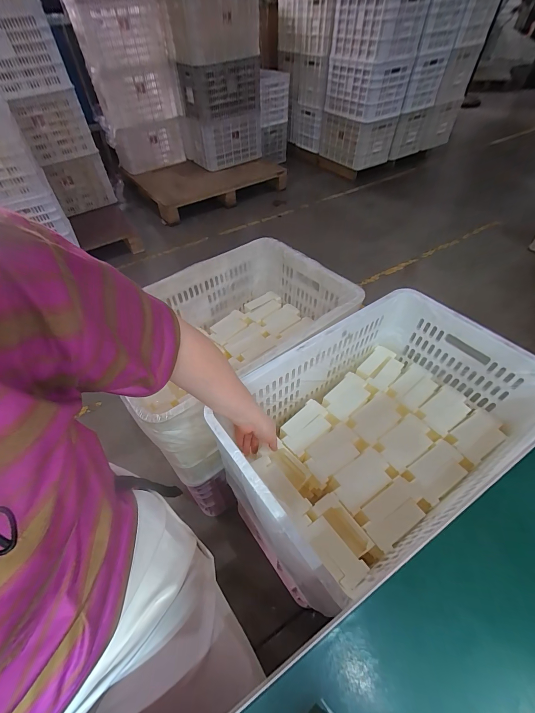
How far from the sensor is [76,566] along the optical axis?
24.1cm

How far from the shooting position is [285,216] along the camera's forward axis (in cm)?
244.2

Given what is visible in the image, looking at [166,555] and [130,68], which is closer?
[166,555]

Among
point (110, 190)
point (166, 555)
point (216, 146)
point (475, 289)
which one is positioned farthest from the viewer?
point (216, 146)

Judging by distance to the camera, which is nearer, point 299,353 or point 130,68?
point 299,353

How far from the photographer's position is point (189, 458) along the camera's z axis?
0.580 m

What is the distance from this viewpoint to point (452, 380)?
2.257 ft

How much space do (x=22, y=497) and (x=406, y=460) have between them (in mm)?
602

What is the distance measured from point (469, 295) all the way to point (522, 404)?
4.834ft

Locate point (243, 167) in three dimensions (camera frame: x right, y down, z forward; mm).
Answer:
(-213, -1496, 2550)

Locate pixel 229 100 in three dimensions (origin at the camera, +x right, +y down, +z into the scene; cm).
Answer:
(-28.4, -176.9, 226.9)

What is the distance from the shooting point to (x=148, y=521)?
34.4 cm

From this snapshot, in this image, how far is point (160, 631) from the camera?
27.3cm

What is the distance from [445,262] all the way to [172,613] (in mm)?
2282

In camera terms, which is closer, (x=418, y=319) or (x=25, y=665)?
(x=25, y=665)

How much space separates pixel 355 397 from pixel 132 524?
20.45 inches

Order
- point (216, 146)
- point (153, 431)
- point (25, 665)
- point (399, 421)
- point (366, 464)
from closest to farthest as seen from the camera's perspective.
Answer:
1. point (25, 665)
2. point (153, 431)
3. point (366, 464)
4. point (399, 421)
5. point (216, 146)

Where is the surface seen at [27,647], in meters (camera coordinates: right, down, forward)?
(-0.192, 0.233, 0.197)

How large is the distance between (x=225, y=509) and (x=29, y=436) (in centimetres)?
87.1

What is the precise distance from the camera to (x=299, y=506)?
1.681ft

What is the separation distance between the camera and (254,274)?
2.987ft

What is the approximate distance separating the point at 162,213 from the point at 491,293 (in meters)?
2.167

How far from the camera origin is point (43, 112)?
1.709 m
